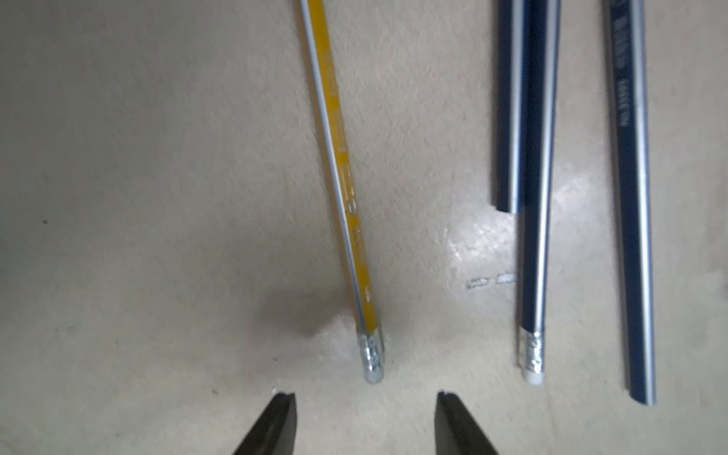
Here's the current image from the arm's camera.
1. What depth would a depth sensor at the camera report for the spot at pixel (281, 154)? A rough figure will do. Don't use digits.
four inches
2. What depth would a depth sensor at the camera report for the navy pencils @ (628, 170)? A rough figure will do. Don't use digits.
four inches
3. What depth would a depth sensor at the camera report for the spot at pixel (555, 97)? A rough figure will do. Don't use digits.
three inches
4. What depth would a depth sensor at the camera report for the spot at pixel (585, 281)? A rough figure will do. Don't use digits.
four inches
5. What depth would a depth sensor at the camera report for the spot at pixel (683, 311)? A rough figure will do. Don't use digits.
four inches
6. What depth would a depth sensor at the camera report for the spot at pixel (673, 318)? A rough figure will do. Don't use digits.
four inches
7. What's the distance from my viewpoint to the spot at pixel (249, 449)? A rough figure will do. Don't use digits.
three inches
